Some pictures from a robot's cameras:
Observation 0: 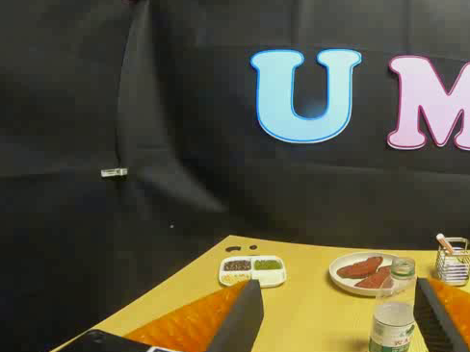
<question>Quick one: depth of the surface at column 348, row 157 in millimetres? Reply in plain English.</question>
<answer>It's roughly 813 millimeters from the lens.</answer>
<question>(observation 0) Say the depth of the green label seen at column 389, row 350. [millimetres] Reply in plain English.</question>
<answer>Estimated at 320 millimeters.</answer>
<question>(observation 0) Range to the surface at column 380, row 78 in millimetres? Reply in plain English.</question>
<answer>Somewhere near 747 millimeters.</answer>
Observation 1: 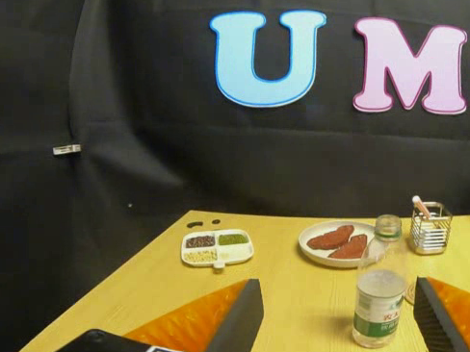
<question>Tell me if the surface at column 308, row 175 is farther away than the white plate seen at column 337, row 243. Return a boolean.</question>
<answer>true</answer>
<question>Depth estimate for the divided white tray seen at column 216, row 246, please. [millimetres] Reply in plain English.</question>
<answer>Somewhere near 671 millimeters.</answer>
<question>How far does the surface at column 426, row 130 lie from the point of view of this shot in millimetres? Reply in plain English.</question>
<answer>Looks like 725 millimeters.</answer>
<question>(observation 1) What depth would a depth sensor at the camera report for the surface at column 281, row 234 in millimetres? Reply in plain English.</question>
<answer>Maybe 763 millimeters.</answer>
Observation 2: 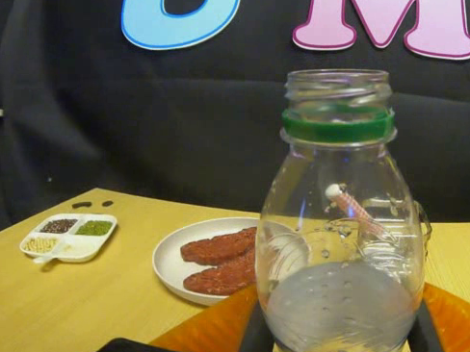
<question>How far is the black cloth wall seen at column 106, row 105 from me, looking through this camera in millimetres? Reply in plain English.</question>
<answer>It's 649 millimeters away.</answer>
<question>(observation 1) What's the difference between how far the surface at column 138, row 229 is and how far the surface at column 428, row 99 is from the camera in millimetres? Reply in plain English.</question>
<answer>The gap is 290 millimeters.</answer>
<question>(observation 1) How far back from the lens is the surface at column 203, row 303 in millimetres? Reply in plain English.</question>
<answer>132 millimeters from the camera.</answer>
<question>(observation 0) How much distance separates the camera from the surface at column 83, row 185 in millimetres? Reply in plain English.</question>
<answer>889 millimeters, roughly.</answer>
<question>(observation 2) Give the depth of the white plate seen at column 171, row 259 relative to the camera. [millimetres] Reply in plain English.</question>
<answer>Approximately 409 millimeters.</answer>
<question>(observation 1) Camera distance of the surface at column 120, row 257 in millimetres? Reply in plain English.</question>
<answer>Close to 981 millimeters.</answer>
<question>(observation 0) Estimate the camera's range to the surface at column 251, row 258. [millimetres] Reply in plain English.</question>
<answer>Somewhere near 780 millimeters.</answer>
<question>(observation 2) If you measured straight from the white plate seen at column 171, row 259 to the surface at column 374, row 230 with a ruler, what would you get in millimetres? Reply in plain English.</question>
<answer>The distance is about 369 millimeters.</answer>
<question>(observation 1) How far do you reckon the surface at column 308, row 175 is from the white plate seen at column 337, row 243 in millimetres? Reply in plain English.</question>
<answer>Somewhere around 253 millimeters.</answer>
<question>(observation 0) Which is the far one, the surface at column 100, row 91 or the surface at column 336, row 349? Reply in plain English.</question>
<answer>The surface at column 100, row 91 is further.</answer>
